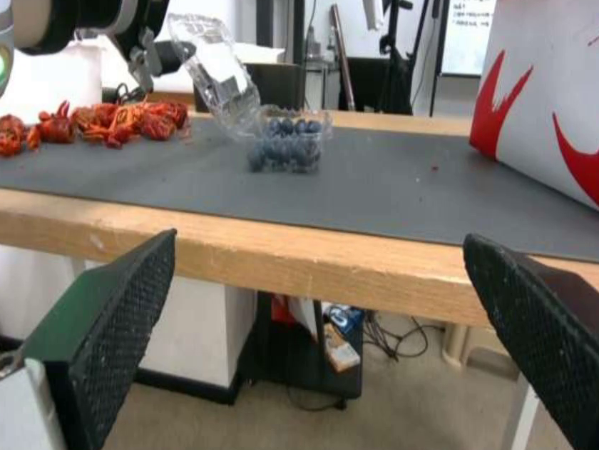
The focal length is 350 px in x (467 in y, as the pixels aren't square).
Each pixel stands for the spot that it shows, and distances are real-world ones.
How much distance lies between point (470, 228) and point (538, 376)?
0.624 feet

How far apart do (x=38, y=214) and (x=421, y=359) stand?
1393mm

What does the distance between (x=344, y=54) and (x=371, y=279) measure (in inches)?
100.78

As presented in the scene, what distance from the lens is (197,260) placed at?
23.5cm

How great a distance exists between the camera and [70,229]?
25.2 centimetres

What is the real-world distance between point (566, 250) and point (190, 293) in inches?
39.85

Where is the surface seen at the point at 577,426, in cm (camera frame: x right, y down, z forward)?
(6.0, 3.3, 7.6)

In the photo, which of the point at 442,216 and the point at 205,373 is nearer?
the point at 442,216

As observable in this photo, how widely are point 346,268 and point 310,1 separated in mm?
2656

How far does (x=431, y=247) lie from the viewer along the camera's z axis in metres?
0.24

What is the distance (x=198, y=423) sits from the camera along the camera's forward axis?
1.10 metres

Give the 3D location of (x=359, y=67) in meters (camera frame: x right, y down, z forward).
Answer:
(0.453, -0.891, 2.627)

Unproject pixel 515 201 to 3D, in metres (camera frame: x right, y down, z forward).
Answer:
(0.196, -0.016, 0.317)

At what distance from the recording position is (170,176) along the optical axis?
1.121 feet

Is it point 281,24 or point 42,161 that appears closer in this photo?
point 42,161

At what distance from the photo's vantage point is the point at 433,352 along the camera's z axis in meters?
1.43

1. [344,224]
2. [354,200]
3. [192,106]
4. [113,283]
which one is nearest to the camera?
[113,283]

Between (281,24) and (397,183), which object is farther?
(281,24)

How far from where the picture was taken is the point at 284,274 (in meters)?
0.22

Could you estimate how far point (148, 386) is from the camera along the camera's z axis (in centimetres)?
120.3

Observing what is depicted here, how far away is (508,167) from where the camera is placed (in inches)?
16.68

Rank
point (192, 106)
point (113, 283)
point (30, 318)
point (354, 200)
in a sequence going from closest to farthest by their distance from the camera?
point (113, 283) → point (354, 200) → point (192, 106) → point (30, 318)

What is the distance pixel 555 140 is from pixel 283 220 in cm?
26.7
